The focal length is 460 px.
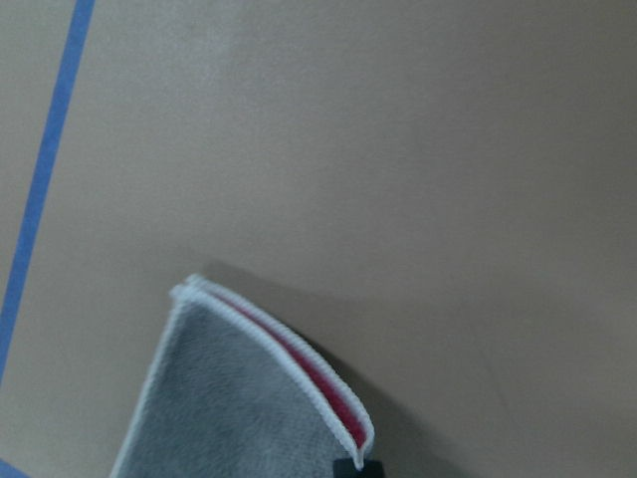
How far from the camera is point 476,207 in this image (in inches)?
7.15

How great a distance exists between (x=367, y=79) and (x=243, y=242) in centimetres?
8.8

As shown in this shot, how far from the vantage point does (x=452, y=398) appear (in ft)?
0.62

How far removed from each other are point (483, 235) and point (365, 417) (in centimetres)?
8.4

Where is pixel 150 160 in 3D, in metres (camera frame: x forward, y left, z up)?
(0.215, 0.079, 0.036)

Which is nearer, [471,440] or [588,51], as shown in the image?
[588,51]

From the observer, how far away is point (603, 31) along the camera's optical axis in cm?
16.5

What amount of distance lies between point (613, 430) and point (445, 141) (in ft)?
0.42

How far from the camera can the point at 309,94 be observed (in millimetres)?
194

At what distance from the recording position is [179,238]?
215 millimetres

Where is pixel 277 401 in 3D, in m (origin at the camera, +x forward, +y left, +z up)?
(0.198, 0.018, -0.071)

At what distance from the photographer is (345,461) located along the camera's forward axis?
16.4 cm

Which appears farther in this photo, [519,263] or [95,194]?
[95,194]

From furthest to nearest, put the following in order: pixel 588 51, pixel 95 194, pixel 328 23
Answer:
pixel 95 194 → pixel 328 23 → pixel 588 51

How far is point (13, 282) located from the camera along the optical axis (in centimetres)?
24.1

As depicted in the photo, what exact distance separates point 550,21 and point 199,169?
0.15 m

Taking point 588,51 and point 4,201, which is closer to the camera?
point 588,51

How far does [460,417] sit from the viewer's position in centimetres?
19.0

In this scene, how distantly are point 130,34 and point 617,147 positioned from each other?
0.689 feet

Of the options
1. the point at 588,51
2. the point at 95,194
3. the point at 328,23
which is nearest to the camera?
the point at 588,51

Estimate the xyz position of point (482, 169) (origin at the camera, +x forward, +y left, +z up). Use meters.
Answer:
(0.180, -0.064, 0.027)

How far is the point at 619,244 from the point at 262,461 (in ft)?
0.56

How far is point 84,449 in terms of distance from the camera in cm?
23.9
